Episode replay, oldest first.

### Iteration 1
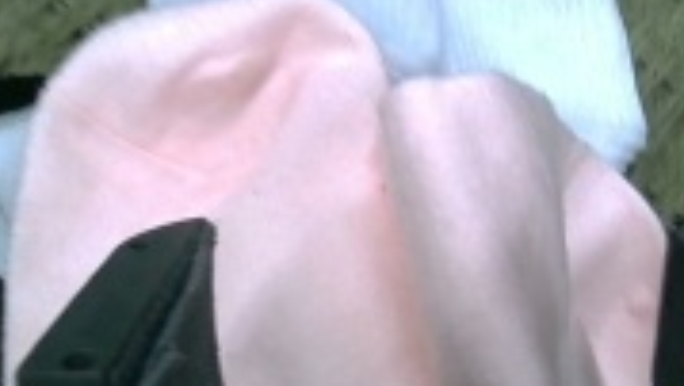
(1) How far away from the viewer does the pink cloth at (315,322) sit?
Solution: About 12.5 cm

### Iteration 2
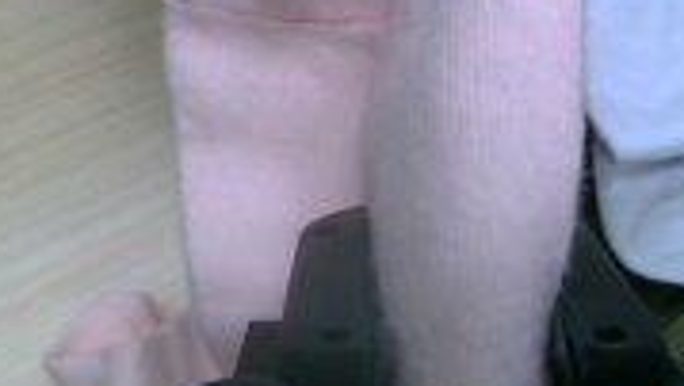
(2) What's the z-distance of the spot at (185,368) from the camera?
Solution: About 23.4 cm
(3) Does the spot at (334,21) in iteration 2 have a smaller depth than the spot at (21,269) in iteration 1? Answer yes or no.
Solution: Yes
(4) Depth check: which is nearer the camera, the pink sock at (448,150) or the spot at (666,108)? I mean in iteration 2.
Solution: The pink sock at (448,150)
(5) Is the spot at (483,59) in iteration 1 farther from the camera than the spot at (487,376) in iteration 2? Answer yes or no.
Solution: Yes
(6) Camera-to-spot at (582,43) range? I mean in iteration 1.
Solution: About 20.9 cm
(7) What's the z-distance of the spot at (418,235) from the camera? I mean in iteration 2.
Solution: About 8.4 cm
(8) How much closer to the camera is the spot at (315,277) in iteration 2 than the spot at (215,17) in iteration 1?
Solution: 6.8 cm
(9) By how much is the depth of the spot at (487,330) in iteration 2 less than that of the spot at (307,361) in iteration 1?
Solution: 4.2 cm
